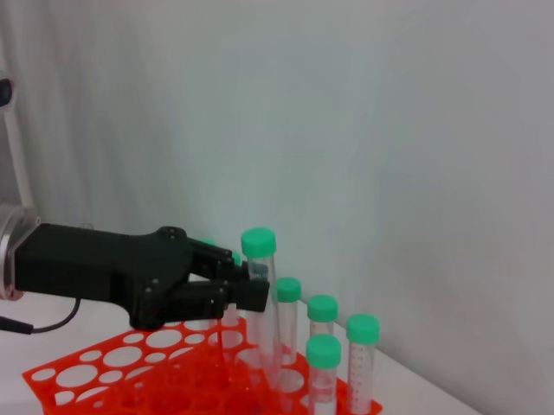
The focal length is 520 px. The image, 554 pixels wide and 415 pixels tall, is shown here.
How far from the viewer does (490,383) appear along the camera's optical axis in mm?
386

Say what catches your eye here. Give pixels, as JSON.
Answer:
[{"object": "upright test tube", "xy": [267, 333]}]

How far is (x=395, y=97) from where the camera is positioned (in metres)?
0.400

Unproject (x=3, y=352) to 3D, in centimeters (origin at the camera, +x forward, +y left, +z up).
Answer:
(45.0, 23.8, -12.3)

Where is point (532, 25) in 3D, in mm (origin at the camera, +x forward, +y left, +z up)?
(316, -149, 110)

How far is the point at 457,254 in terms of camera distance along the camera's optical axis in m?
0.387

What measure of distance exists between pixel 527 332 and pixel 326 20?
283 mm

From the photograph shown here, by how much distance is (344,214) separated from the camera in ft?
1.527

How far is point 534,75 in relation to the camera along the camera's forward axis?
32.2 cm

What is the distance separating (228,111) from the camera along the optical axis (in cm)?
56.5

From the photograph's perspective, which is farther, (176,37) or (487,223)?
(176,37)

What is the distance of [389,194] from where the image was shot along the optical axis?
0.423 metres

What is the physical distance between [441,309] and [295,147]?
19.7 cm

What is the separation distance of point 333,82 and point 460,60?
0.386 feet

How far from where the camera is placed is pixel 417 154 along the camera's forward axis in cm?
39.5

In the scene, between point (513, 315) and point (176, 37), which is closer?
point (513, 315)
